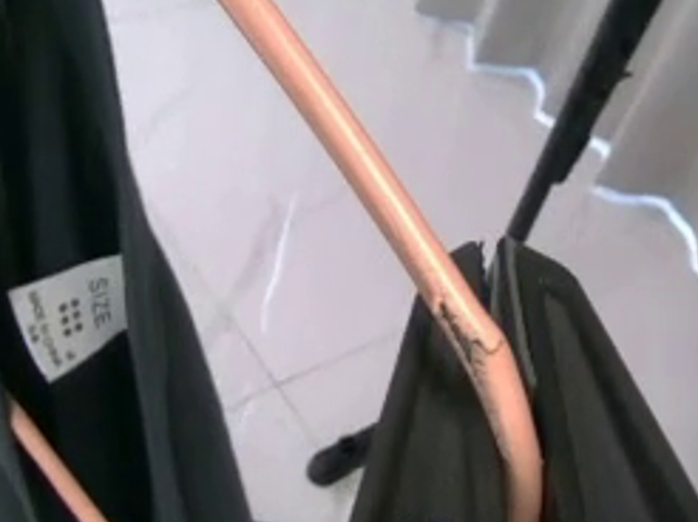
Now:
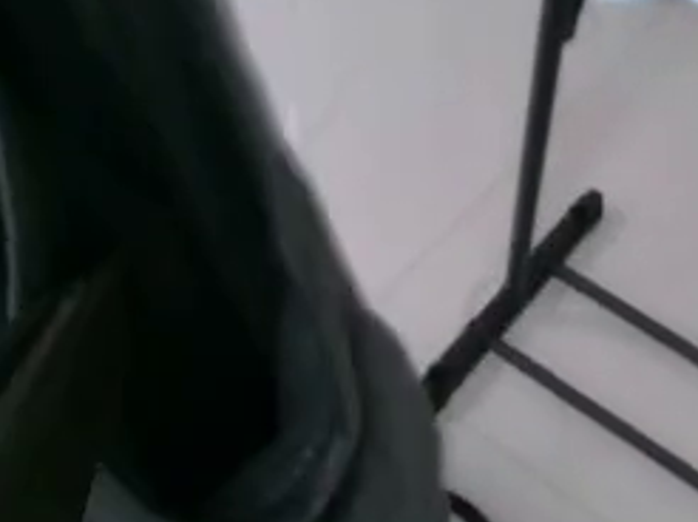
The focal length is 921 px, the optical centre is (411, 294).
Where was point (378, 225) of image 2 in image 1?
[339, 307]
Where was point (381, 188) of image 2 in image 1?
[353, 278]
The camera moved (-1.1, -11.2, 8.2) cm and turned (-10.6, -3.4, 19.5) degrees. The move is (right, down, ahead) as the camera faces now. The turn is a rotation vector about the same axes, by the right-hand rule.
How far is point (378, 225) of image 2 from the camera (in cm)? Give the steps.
Match in image 1: (339, 307)
Lens distortion: small
Without the rotation = (339, 307) rotated by (10.6, 3.4, -19.5) degrees = (372, 153)
Shift in y = 153 − 225 = -72 px
Pixels from centre = 153 − 294 = -141 px
Depth = (focal length × move down − pixels from centre × move ahead) ÷ shift = (921 × (-11.2) − (-141) × 8.2) ÷ (-72) = (-10315.2 − (-1156.2)) ÷ (-72) = -9159 ÷ (-72) = 127.2 cm
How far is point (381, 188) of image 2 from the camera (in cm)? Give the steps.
Match in image 1: (353, 278)
Lens distortion: small
Without the rotation = (353, 278) rotated by (10.6, 3.4, -19.5) degrees = (375, 120)
Shift in y = 120 − 188 = -68 px
Pixels from centre = 120 − 294 = -174 px
Depth = (focal length × move down − pixels from centre × move ahead) ÷ shift = (921 × (-11.2) − (-174) × 8.2) ÷ (-68) = (-10315.2 − (-1426.8)) ÷ (-68) = -8888.4 ÷ (-68) = 130.7 cm
